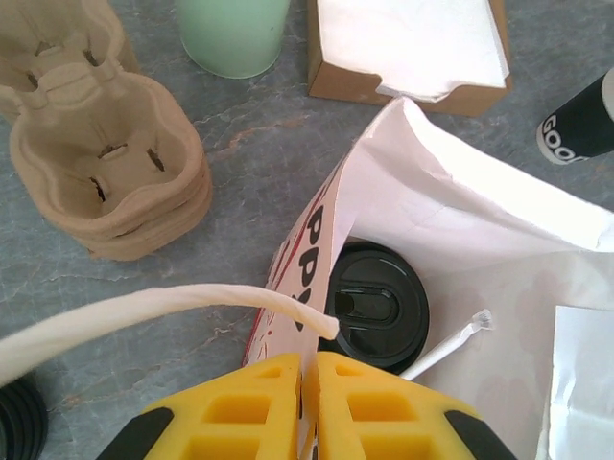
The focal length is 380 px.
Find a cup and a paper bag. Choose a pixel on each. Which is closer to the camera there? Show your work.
Cup: pixel (234, 34), depth: about 32.9 cm
Paper bag: pixel (461, 220), depth: about 18.0 cm
Compare the depths: 18.0 < 32.9
Answer: paper bag
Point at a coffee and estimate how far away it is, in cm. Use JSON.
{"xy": [376, 304], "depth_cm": 21.2}
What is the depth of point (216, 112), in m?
0.38
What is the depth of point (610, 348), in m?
0.14
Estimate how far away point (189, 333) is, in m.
0.33
